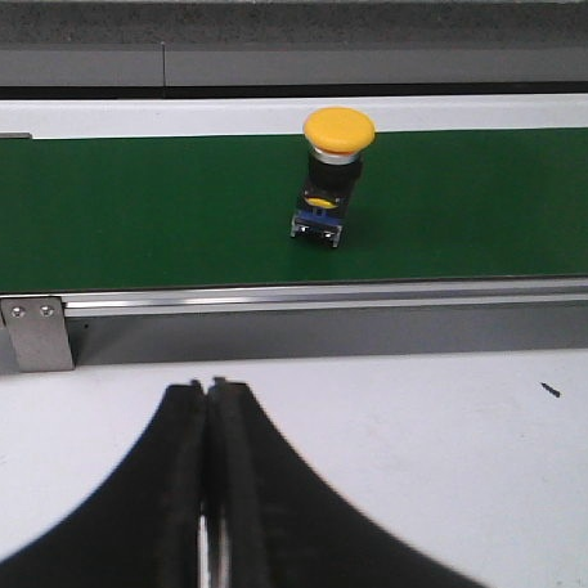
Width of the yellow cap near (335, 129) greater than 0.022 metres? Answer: yep
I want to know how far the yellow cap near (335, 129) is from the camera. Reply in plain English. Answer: The yellow cap near (335, 129) sits 13.1 inches from the camera.
